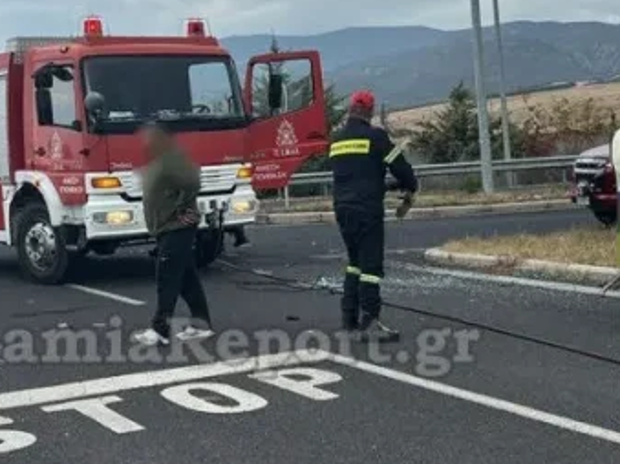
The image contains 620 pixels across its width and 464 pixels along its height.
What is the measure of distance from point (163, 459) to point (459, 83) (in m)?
29.4

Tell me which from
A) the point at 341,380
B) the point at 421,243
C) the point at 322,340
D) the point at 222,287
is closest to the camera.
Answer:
the point at 341,380

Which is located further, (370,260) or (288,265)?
(288,265)

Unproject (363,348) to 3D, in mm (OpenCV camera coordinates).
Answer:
(379, 840, 9144)

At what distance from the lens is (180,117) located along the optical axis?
1390 centimetres

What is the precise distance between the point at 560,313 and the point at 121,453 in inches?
200

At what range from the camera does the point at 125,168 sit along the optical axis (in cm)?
1327

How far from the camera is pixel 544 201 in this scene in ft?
82.5

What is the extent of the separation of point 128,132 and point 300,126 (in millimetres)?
2365

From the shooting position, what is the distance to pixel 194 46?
14369mm

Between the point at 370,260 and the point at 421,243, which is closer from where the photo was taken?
the point at 370,260

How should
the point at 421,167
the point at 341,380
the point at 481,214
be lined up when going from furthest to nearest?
the point at 421,167, the point at 481,214, the point at 341,380

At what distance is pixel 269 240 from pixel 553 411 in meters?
12.9

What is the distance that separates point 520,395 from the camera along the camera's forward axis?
742 centimetres

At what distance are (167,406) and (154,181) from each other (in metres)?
2.66

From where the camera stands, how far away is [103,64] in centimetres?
1348

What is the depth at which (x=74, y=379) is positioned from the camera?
8.36 meters

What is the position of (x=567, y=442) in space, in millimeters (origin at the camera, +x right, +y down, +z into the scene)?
(1266, 1041, 6306)

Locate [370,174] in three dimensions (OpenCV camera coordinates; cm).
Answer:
(45, -43, 944)

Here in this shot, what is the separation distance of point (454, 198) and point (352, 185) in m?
16.6

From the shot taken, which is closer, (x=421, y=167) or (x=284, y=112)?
(x=284, y=112)

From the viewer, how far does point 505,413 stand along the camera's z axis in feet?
22.9

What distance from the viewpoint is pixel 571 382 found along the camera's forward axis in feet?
25.3
